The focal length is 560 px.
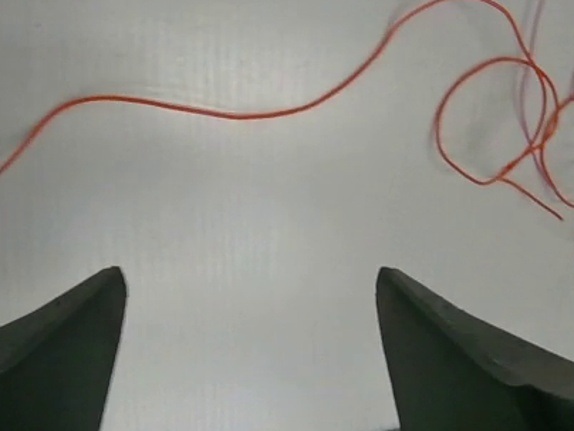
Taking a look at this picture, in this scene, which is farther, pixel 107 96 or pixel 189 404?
pixel 189 404

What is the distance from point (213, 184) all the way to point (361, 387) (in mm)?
163

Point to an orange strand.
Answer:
(225, 114)

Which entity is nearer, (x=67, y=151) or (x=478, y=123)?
(x=67, y=151)

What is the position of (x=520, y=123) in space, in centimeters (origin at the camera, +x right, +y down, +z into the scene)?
(13.5, -5.4, 33.0)

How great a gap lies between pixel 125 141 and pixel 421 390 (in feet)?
0.588

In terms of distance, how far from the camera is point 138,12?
0.233 meters

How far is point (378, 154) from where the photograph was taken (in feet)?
0.980

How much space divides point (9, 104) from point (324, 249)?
16.9cm

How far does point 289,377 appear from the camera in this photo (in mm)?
320

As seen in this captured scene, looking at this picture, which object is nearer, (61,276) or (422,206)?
(61,276)

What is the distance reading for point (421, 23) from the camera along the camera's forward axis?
0.939 ft

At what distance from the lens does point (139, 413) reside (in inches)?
11.42

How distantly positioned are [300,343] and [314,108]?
0.131 metres

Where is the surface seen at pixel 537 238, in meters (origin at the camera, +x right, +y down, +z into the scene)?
(0.159, 0.014, 0.362)

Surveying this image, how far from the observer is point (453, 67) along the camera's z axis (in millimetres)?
301

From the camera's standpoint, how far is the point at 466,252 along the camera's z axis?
343 mm

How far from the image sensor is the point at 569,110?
341 millimetres
